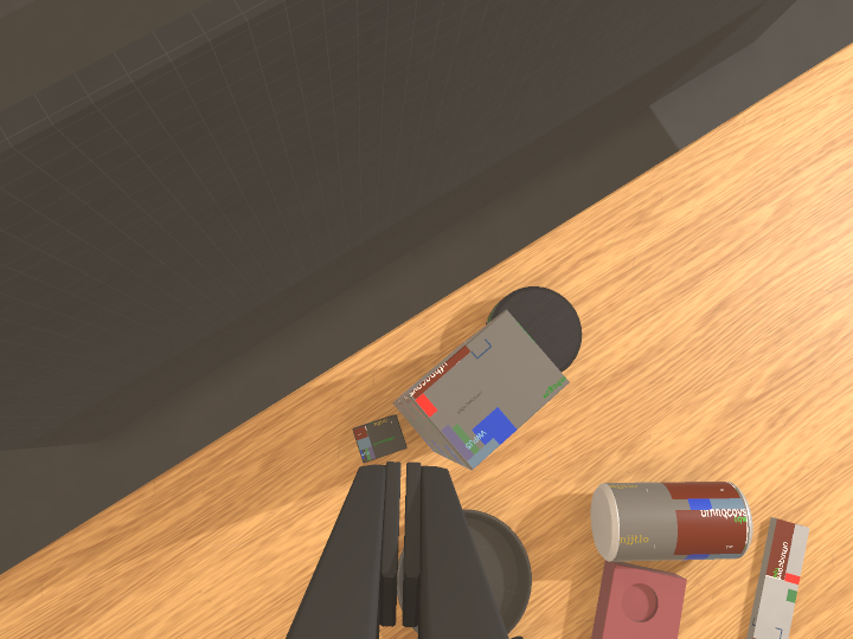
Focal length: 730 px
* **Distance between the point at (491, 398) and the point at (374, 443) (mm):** 184
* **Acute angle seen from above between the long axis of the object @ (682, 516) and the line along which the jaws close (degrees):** 2
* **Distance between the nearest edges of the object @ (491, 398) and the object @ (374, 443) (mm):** 6
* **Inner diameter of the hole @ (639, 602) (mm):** 33
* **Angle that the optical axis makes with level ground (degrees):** 81
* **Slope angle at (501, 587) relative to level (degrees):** 0
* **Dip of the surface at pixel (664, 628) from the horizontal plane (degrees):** 0
